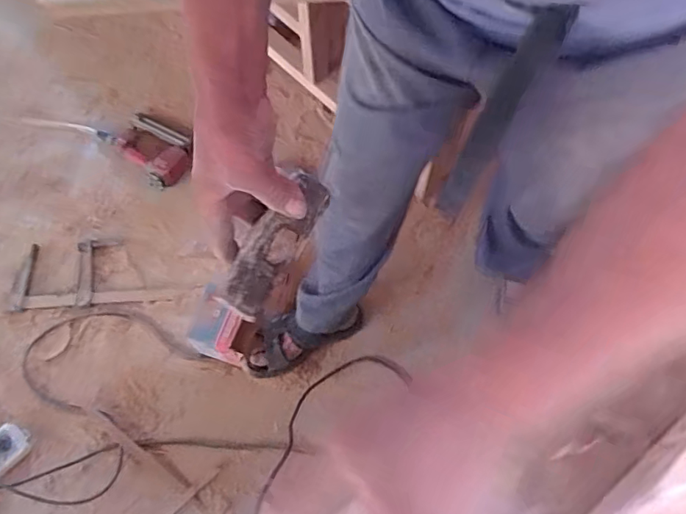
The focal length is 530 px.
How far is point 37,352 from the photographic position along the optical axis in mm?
1136

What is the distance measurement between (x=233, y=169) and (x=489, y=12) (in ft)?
0.84

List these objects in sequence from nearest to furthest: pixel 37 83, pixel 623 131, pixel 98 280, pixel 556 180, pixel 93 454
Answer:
pixel 623 131 → pixel 556 180 → pixel 93 454 → pixel 98 280 → pixel 37 83

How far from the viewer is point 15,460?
1024 mm

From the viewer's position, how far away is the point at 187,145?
1452mm

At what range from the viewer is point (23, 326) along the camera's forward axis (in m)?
1.15

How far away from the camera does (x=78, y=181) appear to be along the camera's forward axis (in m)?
1.32

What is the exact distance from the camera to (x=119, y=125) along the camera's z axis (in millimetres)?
1413

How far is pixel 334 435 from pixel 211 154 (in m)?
0.81

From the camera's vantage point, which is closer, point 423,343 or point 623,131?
point 623,131

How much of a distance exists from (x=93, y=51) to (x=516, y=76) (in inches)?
51.54

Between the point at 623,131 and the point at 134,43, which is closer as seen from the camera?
the point at 623,131

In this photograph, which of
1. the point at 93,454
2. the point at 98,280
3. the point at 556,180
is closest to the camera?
the point at 556,180

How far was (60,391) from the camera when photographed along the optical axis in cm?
108.7

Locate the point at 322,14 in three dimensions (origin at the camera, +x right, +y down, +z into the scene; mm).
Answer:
(-51, -583, 1269)

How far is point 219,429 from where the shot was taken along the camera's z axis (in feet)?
3.56

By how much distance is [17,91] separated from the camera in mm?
1363

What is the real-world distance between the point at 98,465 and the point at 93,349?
9.99 inches

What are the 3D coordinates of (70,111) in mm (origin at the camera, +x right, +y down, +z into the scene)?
(-788, -421, 1473)

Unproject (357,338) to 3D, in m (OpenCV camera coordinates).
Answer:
(0.031, 0.182, 1.175)

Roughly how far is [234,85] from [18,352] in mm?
1031

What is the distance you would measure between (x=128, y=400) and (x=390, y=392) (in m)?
0.56

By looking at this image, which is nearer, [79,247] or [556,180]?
[556,180]
